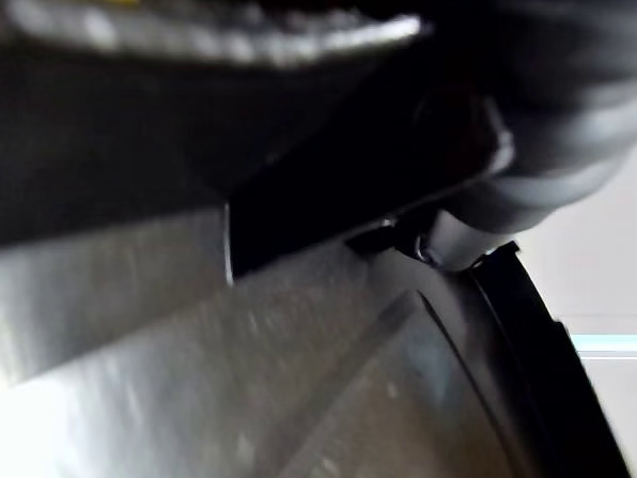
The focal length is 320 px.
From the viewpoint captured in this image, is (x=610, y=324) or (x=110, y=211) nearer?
(x=110, y=211)

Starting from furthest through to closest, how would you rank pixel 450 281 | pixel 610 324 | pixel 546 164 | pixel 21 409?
pixel 610 324
pixel 450 281
pixel 546 164
pixel 21 409

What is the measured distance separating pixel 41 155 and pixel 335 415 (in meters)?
0.062

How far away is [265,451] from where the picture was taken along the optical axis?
50 millimetres

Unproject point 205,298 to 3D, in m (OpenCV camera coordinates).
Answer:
(-0.017, 0.009, 0.050)

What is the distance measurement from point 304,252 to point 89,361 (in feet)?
0.130

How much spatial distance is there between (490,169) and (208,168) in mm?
53

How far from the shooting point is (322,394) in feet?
0.206

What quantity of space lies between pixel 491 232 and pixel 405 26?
4.8 cm

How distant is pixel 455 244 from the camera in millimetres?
79

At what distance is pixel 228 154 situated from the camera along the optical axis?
0.050 meters

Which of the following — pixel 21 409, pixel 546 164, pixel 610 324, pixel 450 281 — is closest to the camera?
pixel 21 409

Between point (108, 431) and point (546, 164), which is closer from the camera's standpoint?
point (108, 431)

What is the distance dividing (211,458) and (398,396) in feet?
0.180

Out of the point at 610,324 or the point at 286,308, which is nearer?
the point at 286,308

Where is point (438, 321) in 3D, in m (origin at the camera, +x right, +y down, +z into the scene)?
(0.042, 0.029, 0.110)

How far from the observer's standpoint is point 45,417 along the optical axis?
35 mm

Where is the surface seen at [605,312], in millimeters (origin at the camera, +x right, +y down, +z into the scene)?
(502, 129, 537)

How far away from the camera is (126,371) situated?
40mm

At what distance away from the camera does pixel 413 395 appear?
0.093 metres

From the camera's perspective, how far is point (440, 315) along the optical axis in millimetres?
112

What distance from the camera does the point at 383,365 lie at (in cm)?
8.1
